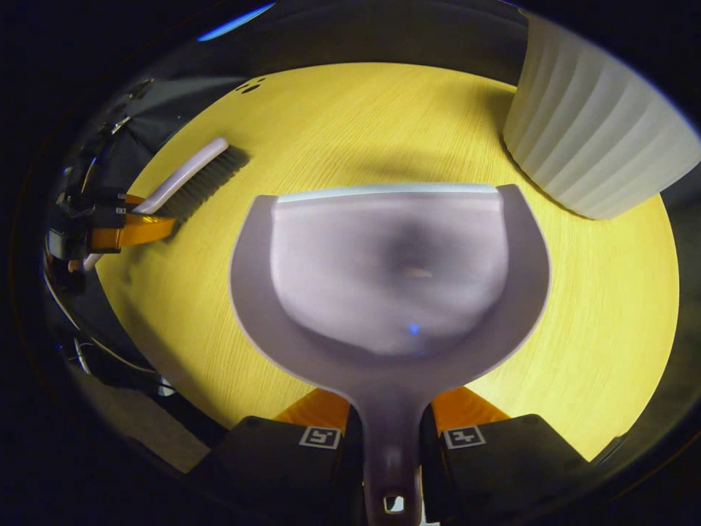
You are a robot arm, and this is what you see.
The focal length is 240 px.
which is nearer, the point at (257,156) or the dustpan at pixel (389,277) The dustpan at pixel (389,277).
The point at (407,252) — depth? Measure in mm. Roughly 156 mm.
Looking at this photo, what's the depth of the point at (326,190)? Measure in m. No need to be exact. Roughly 0.17 m.
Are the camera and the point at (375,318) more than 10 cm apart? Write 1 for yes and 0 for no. 1
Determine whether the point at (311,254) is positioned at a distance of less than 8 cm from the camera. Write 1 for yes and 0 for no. 0
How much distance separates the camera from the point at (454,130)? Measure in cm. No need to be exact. Roughly 22 cm.
